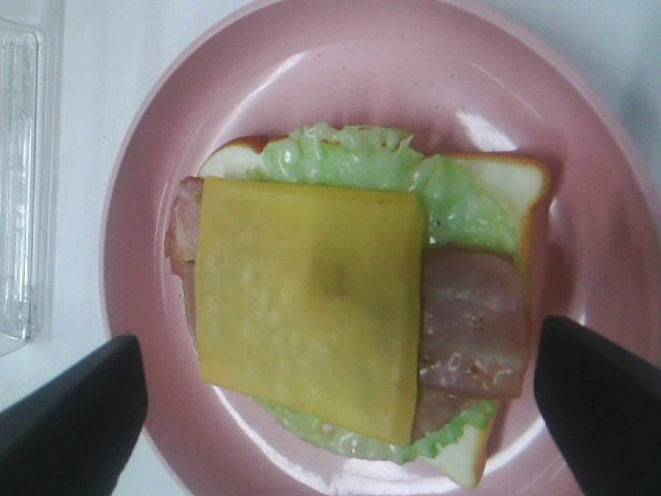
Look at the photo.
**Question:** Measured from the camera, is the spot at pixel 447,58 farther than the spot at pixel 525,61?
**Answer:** Yep

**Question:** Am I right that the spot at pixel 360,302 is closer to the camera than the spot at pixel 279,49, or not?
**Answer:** Yep

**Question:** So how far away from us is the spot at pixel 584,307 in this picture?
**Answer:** ~163 millimetres

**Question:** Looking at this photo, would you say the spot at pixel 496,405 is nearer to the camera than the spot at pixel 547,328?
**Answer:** Nope

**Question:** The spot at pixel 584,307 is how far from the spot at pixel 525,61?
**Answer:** ~77 millimetres

